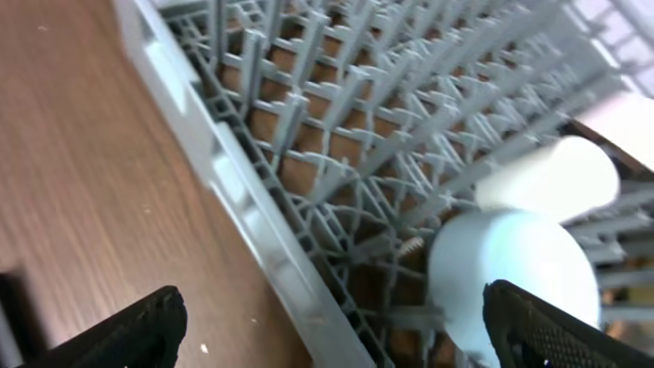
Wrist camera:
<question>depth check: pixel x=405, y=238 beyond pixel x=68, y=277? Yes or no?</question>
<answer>yes</answer>
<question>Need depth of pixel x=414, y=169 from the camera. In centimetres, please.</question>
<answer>about 30.8 centimeters</answer>
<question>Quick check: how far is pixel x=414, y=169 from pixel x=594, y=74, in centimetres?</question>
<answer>about 30.8 centimeters</answer>
